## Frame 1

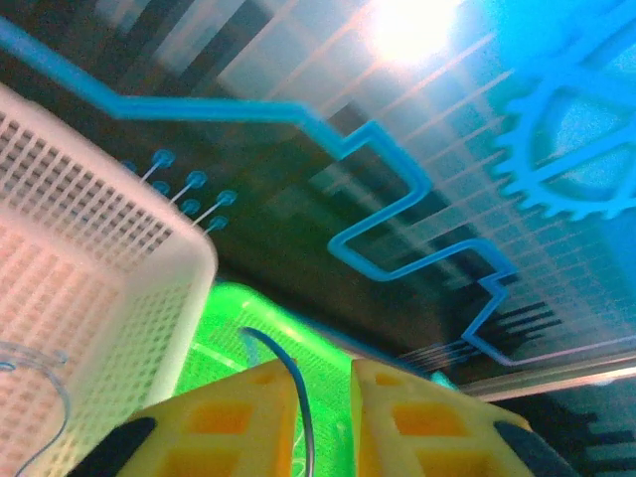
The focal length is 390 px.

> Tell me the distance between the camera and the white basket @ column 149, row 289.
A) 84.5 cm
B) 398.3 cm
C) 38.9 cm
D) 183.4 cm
C
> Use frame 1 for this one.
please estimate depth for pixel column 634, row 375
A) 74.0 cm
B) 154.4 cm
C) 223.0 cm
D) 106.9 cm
A
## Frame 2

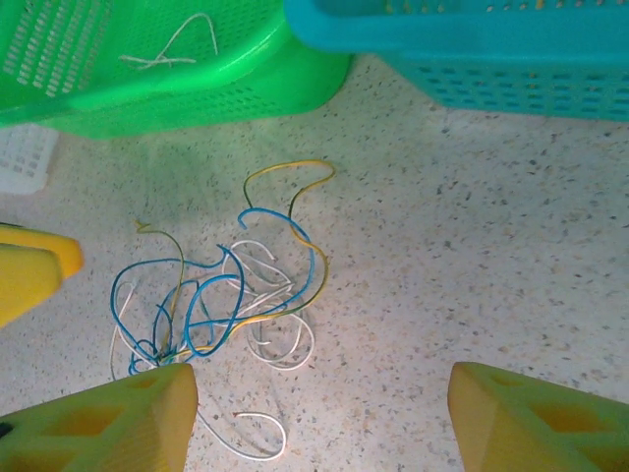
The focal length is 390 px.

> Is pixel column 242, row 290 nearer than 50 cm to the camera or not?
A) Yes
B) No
A
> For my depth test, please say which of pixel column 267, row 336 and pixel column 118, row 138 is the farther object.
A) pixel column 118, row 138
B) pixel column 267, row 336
A
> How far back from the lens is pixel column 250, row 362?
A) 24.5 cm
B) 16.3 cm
A
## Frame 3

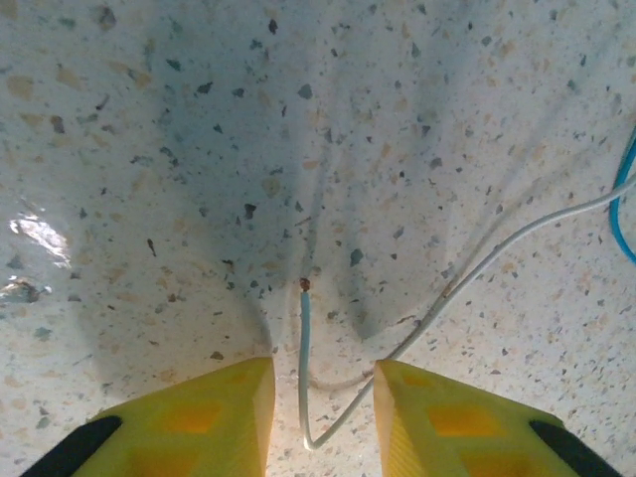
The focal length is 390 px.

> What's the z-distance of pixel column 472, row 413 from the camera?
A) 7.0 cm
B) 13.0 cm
A
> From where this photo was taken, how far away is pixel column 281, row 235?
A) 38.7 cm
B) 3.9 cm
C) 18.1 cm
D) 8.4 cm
D
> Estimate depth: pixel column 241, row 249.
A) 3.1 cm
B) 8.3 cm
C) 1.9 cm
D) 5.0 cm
B
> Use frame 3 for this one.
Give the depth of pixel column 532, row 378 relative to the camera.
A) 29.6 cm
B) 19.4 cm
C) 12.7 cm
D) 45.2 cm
C
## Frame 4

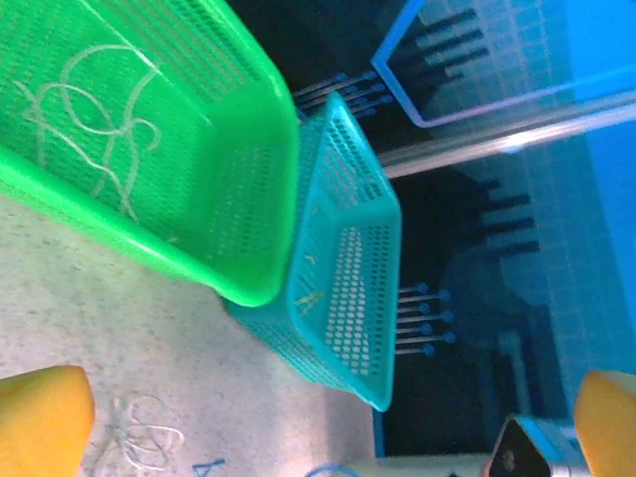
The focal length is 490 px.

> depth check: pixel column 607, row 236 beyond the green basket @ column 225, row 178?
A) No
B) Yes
B
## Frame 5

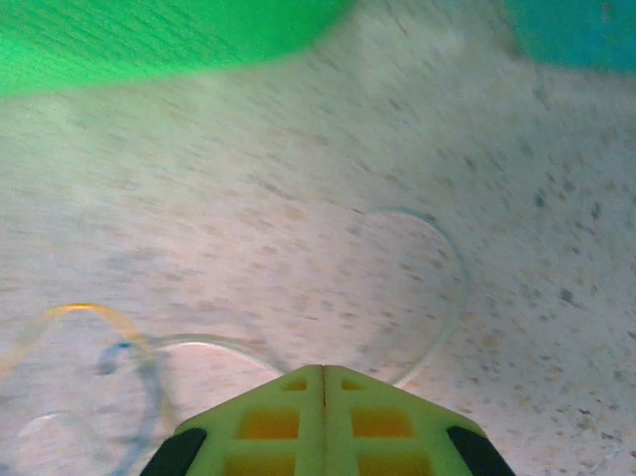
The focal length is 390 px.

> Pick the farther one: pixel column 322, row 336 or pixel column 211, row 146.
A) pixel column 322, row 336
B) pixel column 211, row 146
B
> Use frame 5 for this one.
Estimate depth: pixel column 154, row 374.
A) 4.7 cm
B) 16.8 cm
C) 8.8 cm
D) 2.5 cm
B
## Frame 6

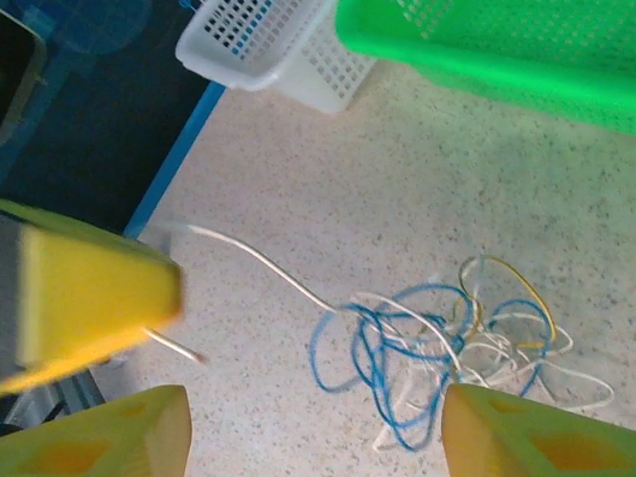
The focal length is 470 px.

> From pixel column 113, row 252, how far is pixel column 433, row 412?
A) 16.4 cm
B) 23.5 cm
B
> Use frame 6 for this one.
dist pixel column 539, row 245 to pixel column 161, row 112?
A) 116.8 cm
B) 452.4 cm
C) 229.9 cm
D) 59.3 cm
D
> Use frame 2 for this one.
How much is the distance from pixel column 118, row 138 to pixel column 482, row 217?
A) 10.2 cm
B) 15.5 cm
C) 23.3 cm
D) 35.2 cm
D
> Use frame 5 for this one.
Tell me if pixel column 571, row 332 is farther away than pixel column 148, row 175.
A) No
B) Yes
A
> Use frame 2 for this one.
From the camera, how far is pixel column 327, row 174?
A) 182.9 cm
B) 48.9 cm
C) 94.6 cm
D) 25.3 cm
D
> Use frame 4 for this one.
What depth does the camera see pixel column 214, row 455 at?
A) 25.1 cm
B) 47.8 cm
B
